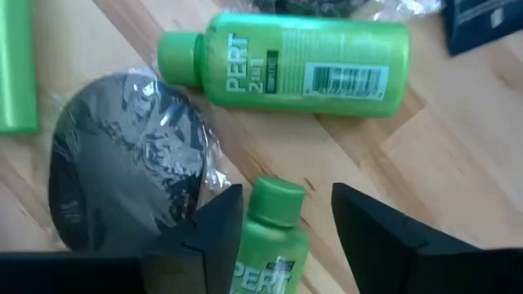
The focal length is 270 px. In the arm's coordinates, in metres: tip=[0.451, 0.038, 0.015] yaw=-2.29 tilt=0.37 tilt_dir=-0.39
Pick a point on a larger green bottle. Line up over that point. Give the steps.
Larger green bottle: at (295, 60)
Where the gripper would land: (292, 191)
Error right in the image ≈ 0.001 m
Error up in the image ≈ 0.053 m
Image right, in the arm's axes = (cos(yaw), sin(yaw)) = (cos(-2.29), sin(-2.29)) = (-0.659, -0.752)
Image up, in the arm's axes = (-sin(yaw), cos(yaw)) = (0.752, -0.659)
Move = error right × image right + error up × image up = 0.001 × (-0.659, -0.752) + 0.053 × (0.752, -0.659) = (0.039, -0.036) m
New position = tip + move = (0.451, 0.038) + (0.039, -0.036) = (0.490, 0.002) m
Length of the move = √(0.039² + (-0.036)²) = 0.053 m
Lined up before the move (within 0.02 m)? 0.053 ≥ 0.02, so no
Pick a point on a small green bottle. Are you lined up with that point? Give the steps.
Small green bottle: at (270, 237)
Where the gripper would land: (292, 191)
Error right in the image ≈ -0.009 m
Error up in the image ≈ -0.017 m
Image right, in the arm's axes = (cos(yaw), sin(yaw)) = (cos(-2.29), sin(-2.29)) = (-0.659, -0.752)
Image up, in the arm's axes = (-sin(yaw), cos(yaw)) = (0.752, -0.659)
Move = error right × image right + error up × image up = -0.009 × (-0.659, -0.752) + (-0.017) × (0.752, -0.659) = (-0.007, 0.018) m
New position = tip + move = (0.451, 0.038) + (-0.007, 0.018) = (0.444, 0.056) m
Length of the move = √((-0.007)² + 0.018²) = 0.019 m
Lined up (within 0.02 m)? 0.019 < 0.02, so yes
